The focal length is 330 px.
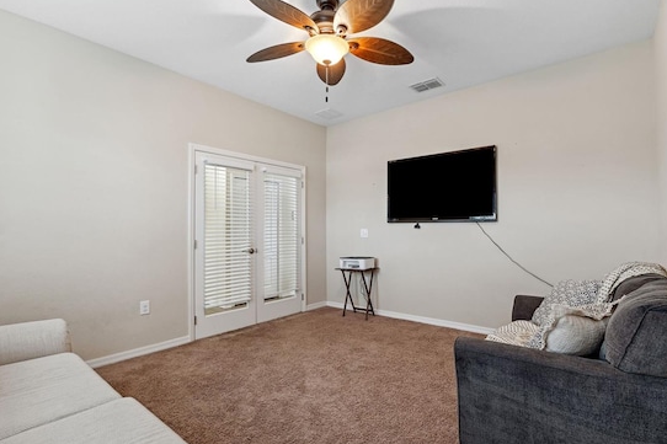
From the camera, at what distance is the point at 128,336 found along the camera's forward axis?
313 centimetres

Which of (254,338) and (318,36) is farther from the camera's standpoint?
(254,338)

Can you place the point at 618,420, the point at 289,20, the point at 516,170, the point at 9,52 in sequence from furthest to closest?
1. the point at 516,170
2. the point at 9,52
3. the point at 289,20
4. the point at 618,420

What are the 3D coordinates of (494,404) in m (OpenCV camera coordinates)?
(0.71, 0.80, 1.40)

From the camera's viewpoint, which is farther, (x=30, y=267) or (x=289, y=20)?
(x=30, y=267)

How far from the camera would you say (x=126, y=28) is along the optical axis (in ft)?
9.14

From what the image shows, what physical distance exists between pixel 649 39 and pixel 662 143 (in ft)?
3.48

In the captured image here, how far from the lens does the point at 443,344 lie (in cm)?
318

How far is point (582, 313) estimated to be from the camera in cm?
136

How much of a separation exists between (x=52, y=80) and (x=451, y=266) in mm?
4163

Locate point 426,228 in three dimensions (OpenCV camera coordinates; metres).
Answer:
(1.17, 0.08, 4.06)

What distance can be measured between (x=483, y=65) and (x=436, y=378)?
298 centimetres

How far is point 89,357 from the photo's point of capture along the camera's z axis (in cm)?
291

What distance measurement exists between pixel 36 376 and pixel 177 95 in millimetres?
2791

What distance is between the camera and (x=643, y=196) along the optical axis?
275 cm

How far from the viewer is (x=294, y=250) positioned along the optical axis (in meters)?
4.68

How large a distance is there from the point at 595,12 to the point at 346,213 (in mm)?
3388

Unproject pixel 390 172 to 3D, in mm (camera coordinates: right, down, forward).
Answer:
(781, -660, 4393)

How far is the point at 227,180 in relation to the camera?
391 cm

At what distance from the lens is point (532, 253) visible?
3279 mm

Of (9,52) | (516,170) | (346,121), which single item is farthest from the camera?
(346,121)

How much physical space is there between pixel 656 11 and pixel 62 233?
196 inches

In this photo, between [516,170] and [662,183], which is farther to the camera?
[516,170]
